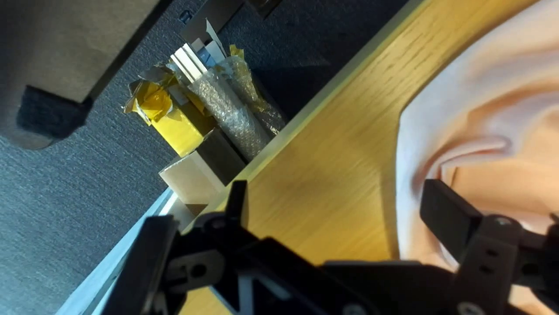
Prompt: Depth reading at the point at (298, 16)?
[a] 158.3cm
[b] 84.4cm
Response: b

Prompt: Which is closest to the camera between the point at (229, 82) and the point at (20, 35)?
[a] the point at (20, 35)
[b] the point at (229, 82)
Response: a

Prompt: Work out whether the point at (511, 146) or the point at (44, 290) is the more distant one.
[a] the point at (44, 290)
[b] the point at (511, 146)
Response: a

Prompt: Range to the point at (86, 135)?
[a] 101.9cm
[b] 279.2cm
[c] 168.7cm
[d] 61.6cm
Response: a

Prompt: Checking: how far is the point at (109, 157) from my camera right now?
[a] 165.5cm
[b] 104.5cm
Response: b

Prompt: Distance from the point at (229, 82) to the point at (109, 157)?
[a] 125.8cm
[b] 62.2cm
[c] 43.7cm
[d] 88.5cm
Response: b

